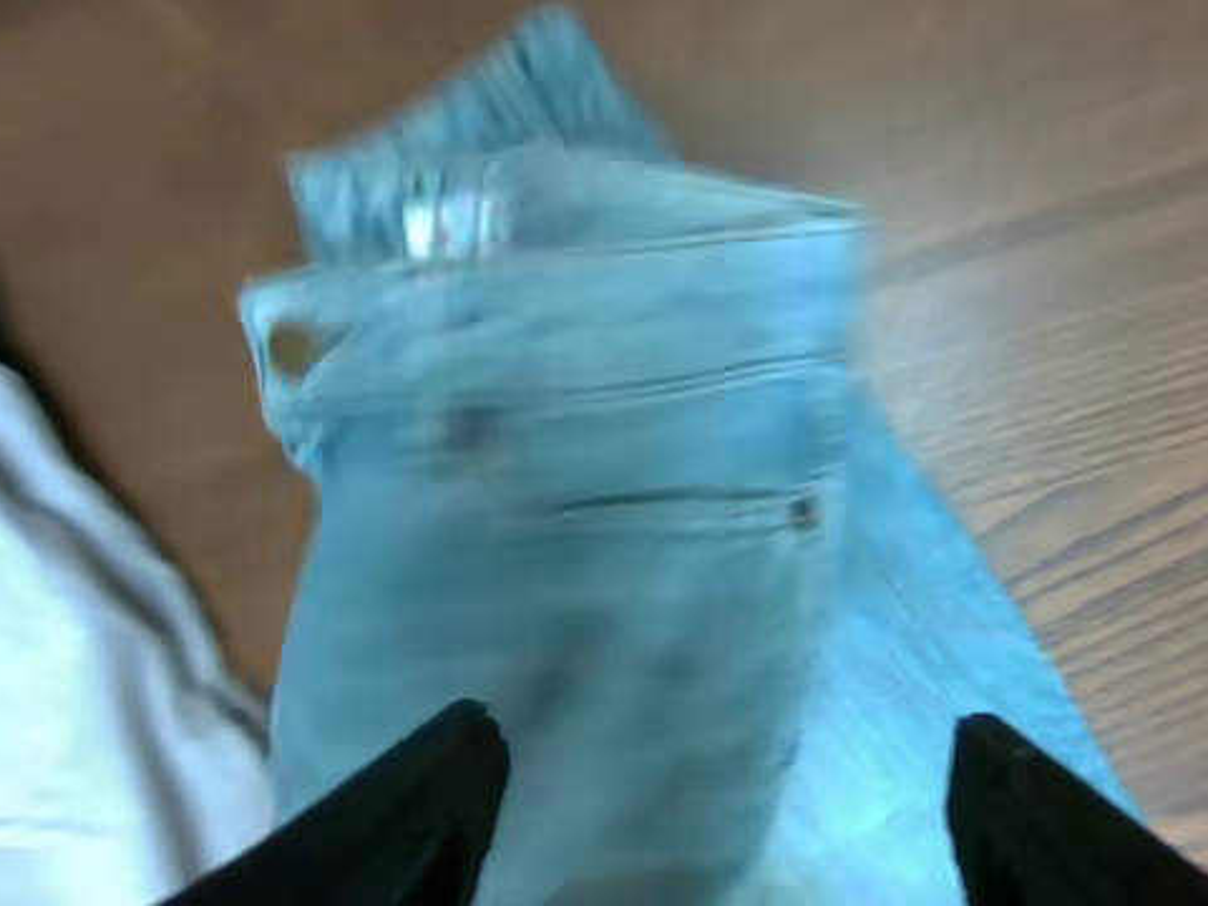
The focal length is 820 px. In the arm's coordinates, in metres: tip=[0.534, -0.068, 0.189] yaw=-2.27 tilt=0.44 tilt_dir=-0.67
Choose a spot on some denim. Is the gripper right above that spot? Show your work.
Denim: at (643, 552)
Going straight down, the gripper lands at: (729, 547)
Offset right in the image: about -0.029 m
Offset up in the image: about -0.002 m
Image right, in the arm's axes = (cos(yaw), sin(yaw)) = (cos(-2.27), sin(-2.27)) = (-0.644, -0.765)
Image up, in the arm's axes = (-sin(yaw), cos(yaw)) = (0.765, -0.644)
Move = offset right * image right + offset up * image up = -0.029 * (-0.644, -0.765) + (-0.002) * (0.765, -0.644) = (0.017, 0.023) m
Goal = tip + move = (0.534, -0.068) + (0.017, 0.023) = (0.551, -0.045) m
Distance to move = sqrt(0.017^2 + 0.023^2) = 0.029 m
Lined up (within 0.02 m)? 0.029 >= 0.02, so no
